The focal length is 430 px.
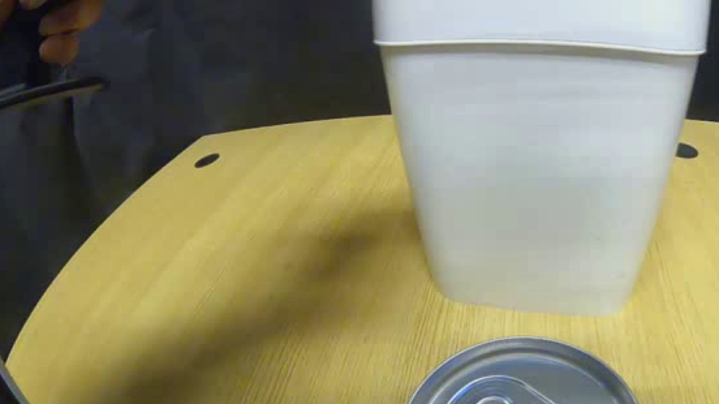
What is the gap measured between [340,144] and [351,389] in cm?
45.0

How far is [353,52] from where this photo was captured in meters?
0.617

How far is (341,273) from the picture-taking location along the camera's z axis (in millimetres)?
402

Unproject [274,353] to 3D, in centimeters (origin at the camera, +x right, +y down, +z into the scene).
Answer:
(-8.2, 13.9, 33.4)

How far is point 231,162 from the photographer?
71.4cm

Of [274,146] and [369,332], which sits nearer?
[369,332]

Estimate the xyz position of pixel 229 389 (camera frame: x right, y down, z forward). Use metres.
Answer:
(-0.126, 0.169, 0.318)

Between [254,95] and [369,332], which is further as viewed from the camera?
[254,95]

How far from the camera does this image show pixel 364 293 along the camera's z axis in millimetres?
370

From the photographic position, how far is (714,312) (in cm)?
23.9

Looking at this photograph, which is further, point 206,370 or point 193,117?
point 193,117

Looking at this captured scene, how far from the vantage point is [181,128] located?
36.90 inches

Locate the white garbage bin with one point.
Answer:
(535, 162)

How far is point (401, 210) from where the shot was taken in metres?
0.466

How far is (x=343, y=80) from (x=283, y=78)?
0.125 metres

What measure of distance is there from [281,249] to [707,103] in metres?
0.694

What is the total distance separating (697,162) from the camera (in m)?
0.428

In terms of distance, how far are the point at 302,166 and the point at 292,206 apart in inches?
4.35

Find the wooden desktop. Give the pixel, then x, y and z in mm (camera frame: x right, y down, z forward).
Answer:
(231,292), at (-143, 100, 425)
